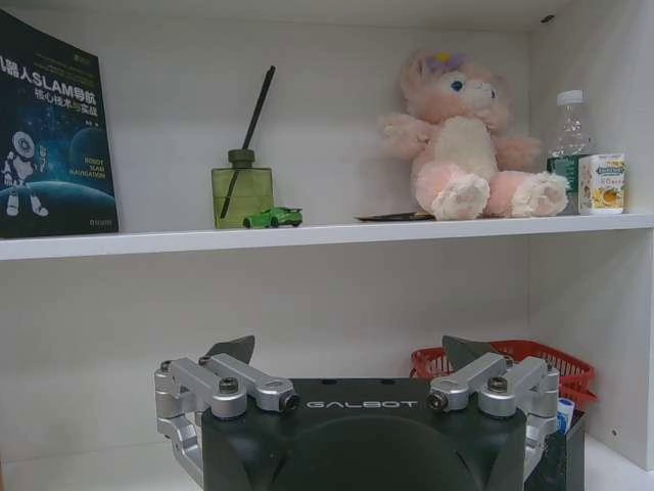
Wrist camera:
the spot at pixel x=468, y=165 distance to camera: 56.3 cm
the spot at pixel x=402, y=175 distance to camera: 68.9 cm
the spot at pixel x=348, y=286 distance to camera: 68.7 cm
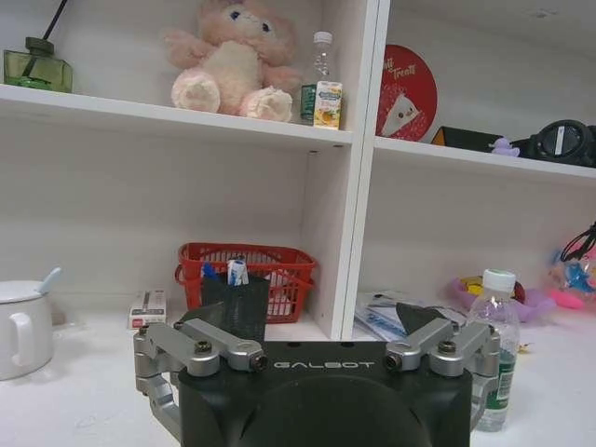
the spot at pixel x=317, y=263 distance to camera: 70.1 cm
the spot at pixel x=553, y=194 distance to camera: 98.5 cm
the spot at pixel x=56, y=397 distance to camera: 39.3 cm
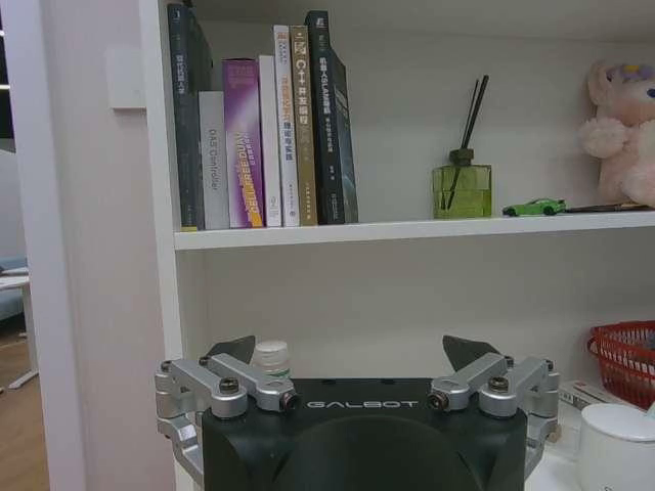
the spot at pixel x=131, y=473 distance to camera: 67.2 cm
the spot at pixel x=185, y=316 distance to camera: 46.0 cm
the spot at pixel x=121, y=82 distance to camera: 61.6 cm
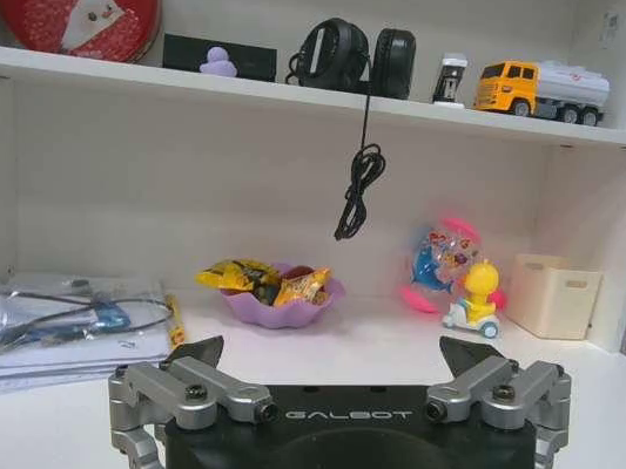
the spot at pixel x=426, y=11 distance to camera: 80.5 cm
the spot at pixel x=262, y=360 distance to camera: 58.1 cm
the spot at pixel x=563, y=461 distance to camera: 44.0 cm
